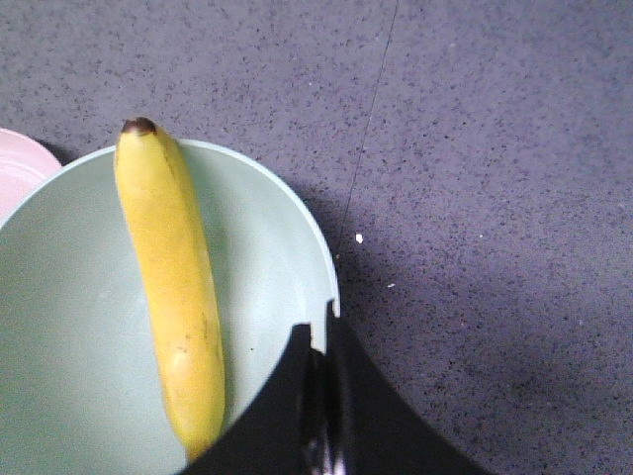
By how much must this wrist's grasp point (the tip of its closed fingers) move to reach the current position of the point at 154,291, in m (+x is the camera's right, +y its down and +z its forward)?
(-0.091, 0.004, 0.155)

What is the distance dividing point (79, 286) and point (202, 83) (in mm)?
181

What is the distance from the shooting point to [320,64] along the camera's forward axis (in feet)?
1.266

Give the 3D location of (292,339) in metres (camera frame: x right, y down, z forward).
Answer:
(-0.004, 0.024, 0.101)

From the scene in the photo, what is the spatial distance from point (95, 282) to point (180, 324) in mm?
77

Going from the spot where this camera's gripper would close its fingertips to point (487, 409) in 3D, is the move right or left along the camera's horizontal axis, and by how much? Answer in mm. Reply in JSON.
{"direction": "right", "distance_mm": 103}

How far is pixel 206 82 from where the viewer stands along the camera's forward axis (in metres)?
0.388

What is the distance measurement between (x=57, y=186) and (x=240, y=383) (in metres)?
0.157

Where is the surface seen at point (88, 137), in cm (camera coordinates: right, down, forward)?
(-17.4, -6.9, 38.0)

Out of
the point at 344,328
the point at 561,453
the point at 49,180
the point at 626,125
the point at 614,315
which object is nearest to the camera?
the point at 344,328

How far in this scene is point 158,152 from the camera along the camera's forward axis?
246mm

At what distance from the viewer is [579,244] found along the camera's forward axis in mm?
326

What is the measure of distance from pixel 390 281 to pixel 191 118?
19.7 cm

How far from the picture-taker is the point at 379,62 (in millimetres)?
382

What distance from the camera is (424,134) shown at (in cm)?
36.1

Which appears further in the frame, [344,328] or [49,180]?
[49,180]

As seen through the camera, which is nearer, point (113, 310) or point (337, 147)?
point (113, 310)

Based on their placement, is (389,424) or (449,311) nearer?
(389,424)

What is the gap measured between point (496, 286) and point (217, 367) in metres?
0.185

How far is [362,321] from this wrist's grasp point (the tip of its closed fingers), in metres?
0.211

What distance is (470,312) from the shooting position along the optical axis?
319 mm

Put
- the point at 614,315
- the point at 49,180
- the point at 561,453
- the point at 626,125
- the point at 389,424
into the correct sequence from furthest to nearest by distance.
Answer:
the point at 626,125
the point at 614,315
the point at 561,453
the point at 49,180
the point at 389,424

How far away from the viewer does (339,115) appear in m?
0.371

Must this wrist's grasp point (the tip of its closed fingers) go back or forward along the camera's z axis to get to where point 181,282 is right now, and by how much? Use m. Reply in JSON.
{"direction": "forward", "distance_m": 0.154}

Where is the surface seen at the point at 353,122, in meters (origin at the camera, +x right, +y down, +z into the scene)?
(0.030, -0.079, 0.369)

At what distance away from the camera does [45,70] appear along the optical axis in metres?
0.403

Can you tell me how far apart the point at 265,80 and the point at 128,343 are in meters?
0.218
